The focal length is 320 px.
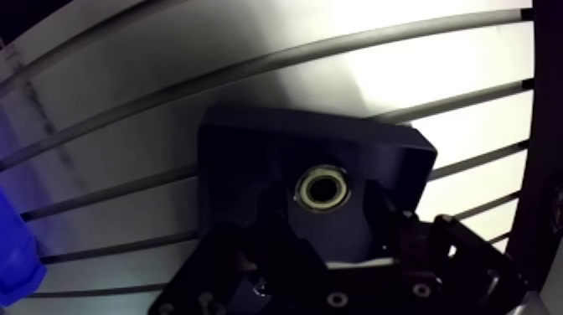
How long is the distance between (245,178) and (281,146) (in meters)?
0.029

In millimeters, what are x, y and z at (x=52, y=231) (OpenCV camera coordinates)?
(-183, 60, 222)

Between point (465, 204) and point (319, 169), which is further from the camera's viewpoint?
point (465, 204)

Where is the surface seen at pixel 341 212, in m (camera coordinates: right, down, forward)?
(0.047, 0.034, 0.205)

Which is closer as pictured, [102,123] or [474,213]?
[102,123]

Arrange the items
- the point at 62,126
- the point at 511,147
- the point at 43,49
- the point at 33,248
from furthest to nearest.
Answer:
1. the point at 33,248
2. the point at 511,147
3. the point at 62,126
4. the point at 43,49

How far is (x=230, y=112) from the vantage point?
163 millimetres

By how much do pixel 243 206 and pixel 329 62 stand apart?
0.099 meters

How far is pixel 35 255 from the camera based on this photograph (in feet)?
0.715

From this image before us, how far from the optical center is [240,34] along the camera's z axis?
156 mm

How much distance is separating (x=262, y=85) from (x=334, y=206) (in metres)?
0.082

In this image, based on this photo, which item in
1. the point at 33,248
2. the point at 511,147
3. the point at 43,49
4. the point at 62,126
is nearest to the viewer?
the point at 43,49

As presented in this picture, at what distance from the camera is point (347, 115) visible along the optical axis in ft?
0.587

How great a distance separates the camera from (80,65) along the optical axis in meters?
0.158

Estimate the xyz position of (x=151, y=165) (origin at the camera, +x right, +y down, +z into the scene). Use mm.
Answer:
(-74, 3, 192)

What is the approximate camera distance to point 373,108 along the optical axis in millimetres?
177

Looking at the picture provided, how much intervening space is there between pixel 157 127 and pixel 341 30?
11.7 cm

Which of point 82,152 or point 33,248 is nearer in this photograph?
point 82,152

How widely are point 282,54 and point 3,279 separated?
0.261 meters

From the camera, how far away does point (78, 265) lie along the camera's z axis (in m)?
0.242

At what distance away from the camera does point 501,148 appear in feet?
0.653

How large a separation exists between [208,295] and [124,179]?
13.2 centimetres

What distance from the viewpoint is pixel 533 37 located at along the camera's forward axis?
5.93 inches
